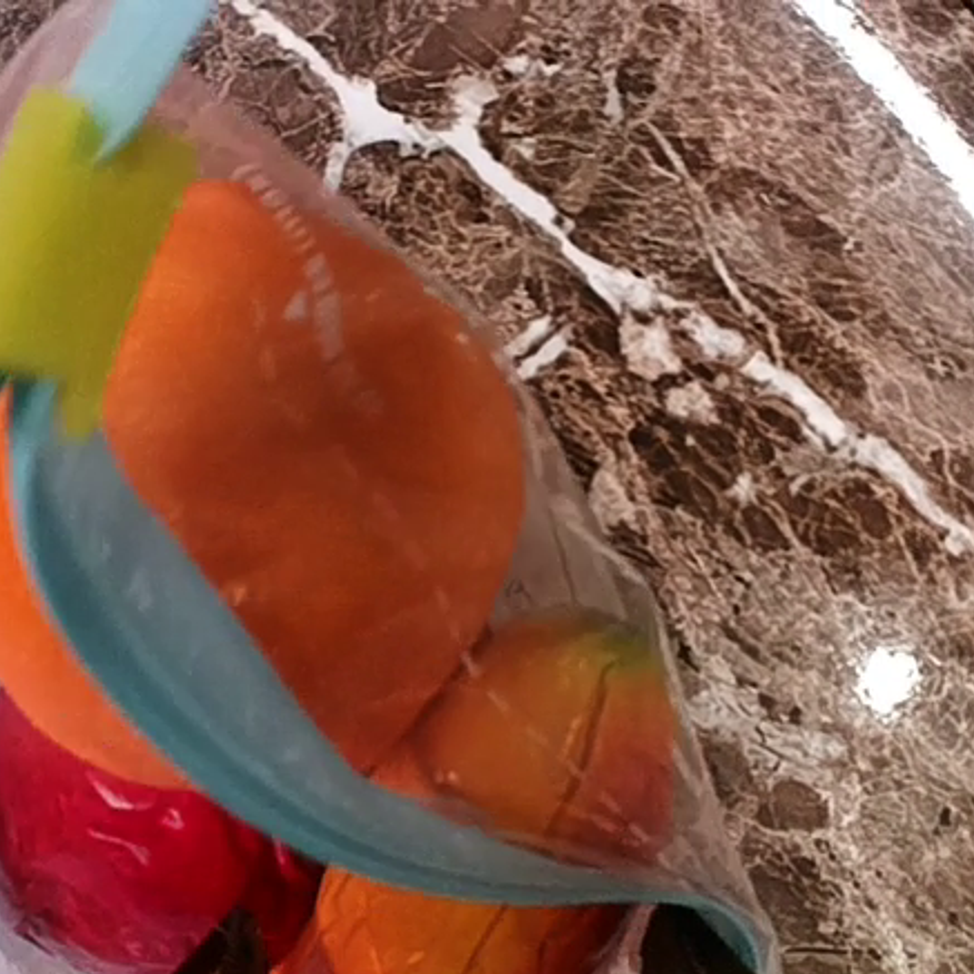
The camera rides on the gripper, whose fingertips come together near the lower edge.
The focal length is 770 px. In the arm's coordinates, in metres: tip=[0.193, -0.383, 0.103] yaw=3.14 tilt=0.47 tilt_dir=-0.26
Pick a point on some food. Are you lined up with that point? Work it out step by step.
Food: pixel (114, 874)
Spot straight below the gripper: (458, 943)
Offset right in the image ≈ -0.054 m
Offset up in the image ≈ -0.002 m
Image right, in the arm's axes = (cos(yaw), sin(yaw)) = (cos(3.14), sin(3.14)) = (-1.000, 0.002)
Image up, in the arm's axes = (-sin(yaw), cos(yaw)) = (-0.002, -1.000)
Move = offset right × image right + offset up × image up = -0.054 × (-1.000, 0.002) + (-0.002) × (-0.002, -1.000) = (0.054, 0.002) m
New position = tip + move = (0.193, -0.383) + (0.054, 0.002) = (0.247, -0.381) m
Distance to move = √(0.054² + 0.002²) = 0.054 m
Lined up (within 0.02 m)? 0.054 ≥ 0.02, so no
